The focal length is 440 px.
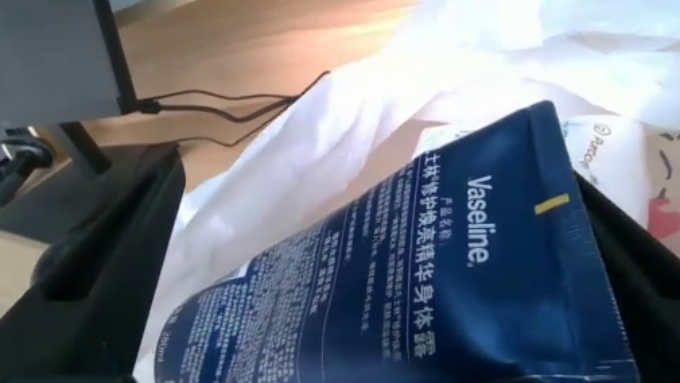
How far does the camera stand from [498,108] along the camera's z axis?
20.5 centimetres

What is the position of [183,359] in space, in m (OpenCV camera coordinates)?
(-0.047, 0.050, 0.131)

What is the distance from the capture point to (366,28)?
0.462 meters

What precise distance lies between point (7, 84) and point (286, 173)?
1.277 feet

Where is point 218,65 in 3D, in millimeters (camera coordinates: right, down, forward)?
(-156, -161, 561)

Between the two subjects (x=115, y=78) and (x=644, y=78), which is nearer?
(x=644, y=78)

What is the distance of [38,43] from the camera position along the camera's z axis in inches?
14.45

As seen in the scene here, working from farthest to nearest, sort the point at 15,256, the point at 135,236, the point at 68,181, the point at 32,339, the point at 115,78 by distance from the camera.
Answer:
the point at 68,181 → the point at 15,256 → the point at 115,78 → the point at 135,236 → the point at 32,339

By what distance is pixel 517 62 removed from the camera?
19.1cm

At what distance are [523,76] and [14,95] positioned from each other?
473 mm

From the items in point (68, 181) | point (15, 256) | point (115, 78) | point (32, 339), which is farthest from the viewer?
point (68, 181)

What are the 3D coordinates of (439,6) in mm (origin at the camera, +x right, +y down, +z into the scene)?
(47, -88, 210)

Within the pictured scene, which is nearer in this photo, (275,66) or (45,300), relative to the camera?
(45,300)

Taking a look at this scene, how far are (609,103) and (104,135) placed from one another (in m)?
0.674

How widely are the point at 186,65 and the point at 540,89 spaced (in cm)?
49.8

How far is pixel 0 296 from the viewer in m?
0.378

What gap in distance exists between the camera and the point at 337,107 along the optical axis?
230mm

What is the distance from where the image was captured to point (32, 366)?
0.062m

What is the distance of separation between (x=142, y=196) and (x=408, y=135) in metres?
0.162

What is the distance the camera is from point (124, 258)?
84 mm

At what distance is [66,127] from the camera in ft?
1.652

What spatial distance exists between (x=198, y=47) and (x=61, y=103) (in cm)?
20.9

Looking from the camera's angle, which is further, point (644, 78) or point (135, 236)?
point (644, 78)
